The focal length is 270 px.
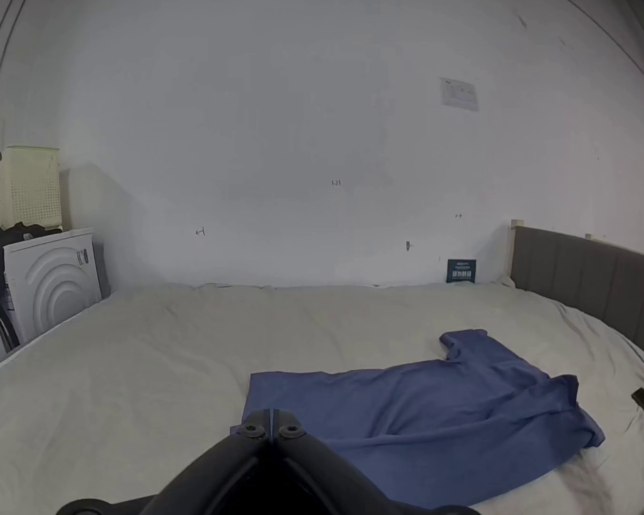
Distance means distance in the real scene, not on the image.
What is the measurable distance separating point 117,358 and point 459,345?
0.831 metres

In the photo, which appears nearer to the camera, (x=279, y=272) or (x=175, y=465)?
(x=175, y=465)

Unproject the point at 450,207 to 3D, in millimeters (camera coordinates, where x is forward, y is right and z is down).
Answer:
(1234, 629, -254)

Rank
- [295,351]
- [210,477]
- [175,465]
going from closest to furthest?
[210,477]
[175,465]
[295,351]

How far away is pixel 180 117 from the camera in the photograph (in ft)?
3.589

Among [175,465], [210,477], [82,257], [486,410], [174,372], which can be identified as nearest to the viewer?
[210,477]

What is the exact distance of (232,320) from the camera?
0.771 m

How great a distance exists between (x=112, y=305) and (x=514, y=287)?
1.788 m

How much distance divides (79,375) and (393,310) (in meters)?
0.932

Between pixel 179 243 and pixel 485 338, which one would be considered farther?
pixel 179 243

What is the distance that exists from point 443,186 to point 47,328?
188.2cm

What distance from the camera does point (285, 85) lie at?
3.624ft

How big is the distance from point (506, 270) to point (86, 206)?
231.6 centimetres

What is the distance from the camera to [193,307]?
2.830 ft

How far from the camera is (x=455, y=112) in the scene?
3.804ft

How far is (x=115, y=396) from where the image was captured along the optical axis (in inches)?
14.34

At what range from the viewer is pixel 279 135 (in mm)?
1144

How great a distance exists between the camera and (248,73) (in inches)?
42.51

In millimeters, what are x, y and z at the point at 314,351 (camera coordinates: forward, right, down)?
(603, -13, 219)

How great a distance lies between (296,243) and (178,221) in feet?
1.923

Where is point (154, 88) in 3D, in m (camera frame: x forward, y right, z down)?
(1.049, -0.804, -0.918)

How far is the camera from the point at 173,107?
1.080 m

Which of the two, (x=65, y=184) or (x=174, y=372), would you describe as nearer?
(x=174, y=372)
